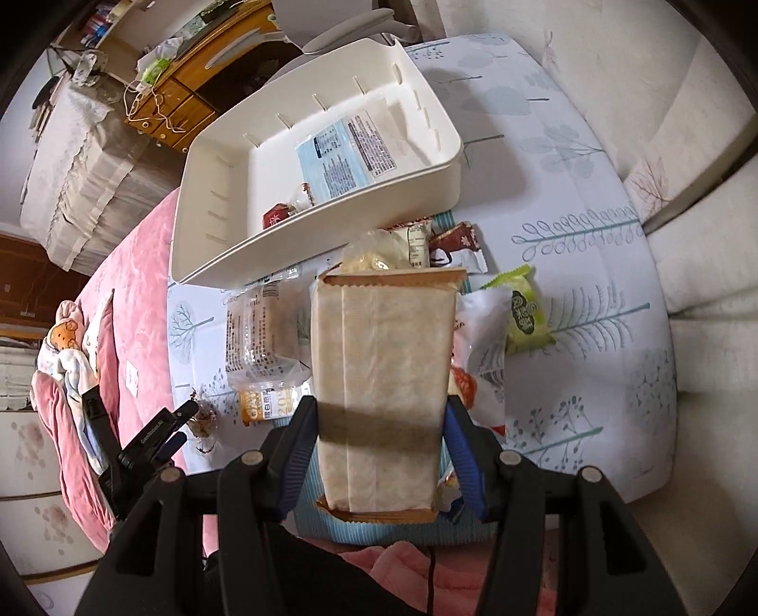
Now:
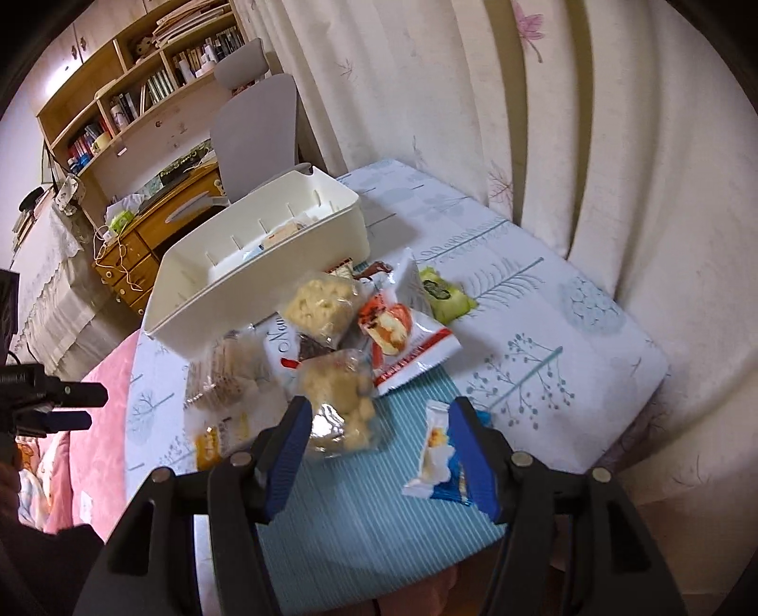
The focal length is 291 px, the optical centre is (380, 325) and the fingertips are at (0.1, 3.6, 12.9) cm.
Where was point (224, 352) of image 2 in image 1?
[264, 318]
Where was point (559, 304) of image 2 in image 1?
[631, 376]
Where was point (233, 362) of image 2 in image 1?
[274, 332]
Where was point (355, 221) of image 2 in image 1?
[448, 175]
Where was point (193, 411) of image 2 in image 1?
[235, 371]
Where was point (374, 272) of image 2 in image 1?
[458, 247]
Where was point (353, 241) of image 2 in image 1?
[440, 194]
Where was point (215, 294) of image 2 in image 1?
[254, 247]
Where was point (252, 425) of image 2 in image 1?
[295, 397]
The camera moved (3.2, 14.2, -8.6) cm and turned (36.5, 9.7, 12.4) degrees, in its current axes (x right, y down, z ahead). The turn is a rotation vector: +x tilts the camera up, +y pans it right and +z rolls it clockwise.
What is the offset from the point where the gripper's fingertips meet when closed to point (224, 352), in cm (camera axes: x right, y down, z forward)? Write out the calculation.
In image 1: (264, 318)
Lens distortion: significant, but it mostly cancels in the depth
Corrected for the turn = (264, 318) rotated by (-36.5, -9.7, -12.4) degrees = (185, 587)
Parallax in y = 587 - 352 = 235 px
Pixels from centre = 587 - 325 = 262 px
Depth = (focal length * move down - pixels from centre * move ahead) / parallax = (291 * 14.2 - 262 * (-8.6)) / 235 = (4132.2 - (-2253.2)) / 235 = 6385.4 / 235 = 27.2 cm
Right of the camera: about -16.3 cm
Down from the camera: about 2.8 cm
From the fingertips = (right, down, depth) - fingertips = (-16.3, 2.8, 27.2) - (0.1, 3.6, 12.9) = (-16.4, -0.8, 14.3) cm
Between the fingers? no
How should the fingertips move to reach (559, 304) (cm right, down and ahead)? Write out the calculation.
In image 1: (631, 376)
Lens distortion: significant, but it mostly cancels in the depth
Corrected for the turn = (631, 376) rotated by (-36.5, -9.7, -12.4) degrees = (639, 527)
Parallax in y = 527 - 304 = 223 px
Pixels from centre = 527 - 325 = 202 px
Depth = (focal length * move down - pixels from centre * move ahead) / parallax = (291 * 14.2 - 202 * (-8.6)) / 223 = (4132.2 - (-1737.2)) / 223 = 5869.4 / 223 = 26.3 cm
Right of the camera: about 18.9 cm
Down from the camera: about -2.2 cm
From the fingertips = (right, down, depth) - fingertips = (18.9, -2.2, 26.3) - (0.1, 3.6, 12.9) = (18.8, -5.8, 13.4) cm
Between the fingers? no
